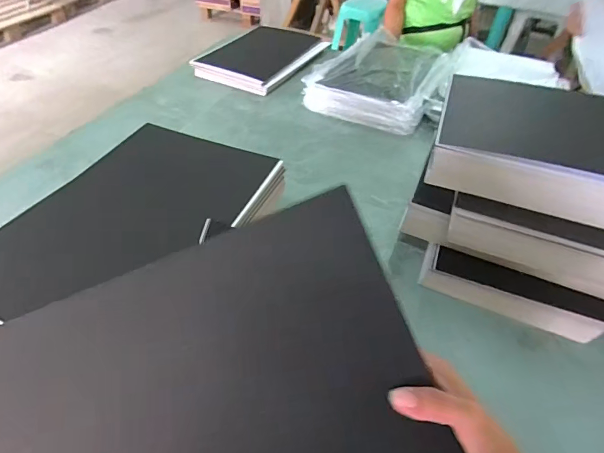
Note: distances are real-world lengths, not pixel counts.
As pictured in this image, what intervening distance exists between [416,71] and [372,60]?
14.4cm

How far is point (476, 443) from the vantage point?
27.6cm

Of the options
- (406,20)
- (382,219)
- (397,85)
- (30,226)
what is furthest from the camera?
(406,20)

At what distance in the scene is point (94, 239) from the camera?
1.928 feet

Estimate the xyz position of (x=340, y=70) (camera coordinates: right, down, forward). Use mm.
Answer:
(104, -421, 1059)

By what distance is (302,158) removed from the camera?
0.915 m

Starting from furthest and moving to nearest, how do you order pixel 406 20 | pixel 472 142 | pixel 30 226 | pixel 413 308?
1. pixel 406 20
2. pixel 472 142
3. pixel 413 308
4. pixel 30 226

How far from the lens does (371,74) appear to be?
41.29 inches

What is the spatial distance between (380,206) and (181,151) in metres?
0.411

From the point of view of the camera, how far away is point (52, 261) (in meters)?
0.562

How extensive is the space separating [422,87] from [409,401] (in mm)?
913

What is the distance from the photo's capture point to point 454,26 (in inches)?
52.57

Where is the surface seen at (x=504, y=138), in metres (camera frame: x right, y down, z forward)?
(0.536, -0.234, 1.058)

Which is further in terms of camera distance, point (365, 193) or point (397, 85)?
point (397, 85)

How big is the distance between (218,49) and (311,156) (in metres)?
0.600

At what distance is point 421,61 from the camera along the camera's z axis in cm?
110.6

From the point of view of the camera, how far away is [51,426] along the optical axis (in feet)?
0.844

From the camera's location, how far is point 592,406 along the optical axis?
1.758 feet

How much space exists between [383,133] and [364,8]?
1801 mm

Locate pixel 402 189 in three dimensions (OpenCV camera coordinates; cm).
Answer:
(21.6, -7.9, 84.7)

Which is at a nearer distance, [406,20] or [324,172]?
[324,172]

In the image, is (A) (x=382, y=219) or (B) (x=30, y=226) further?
(A) (x=382, y=219)

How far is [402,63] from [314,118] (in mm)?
305
